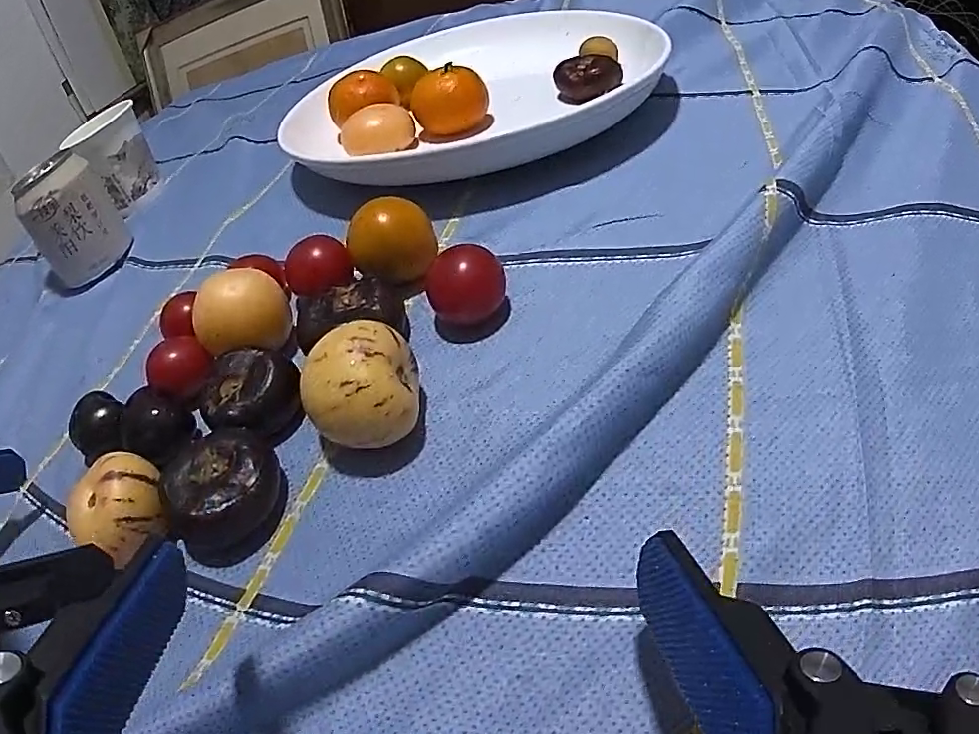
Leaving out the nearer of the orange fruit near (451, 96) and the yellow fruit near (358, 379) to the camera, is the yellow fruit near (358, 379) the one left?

no

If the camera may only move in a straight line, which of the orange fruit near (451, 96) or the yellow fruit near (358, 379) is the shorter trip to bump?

the yellow fruit

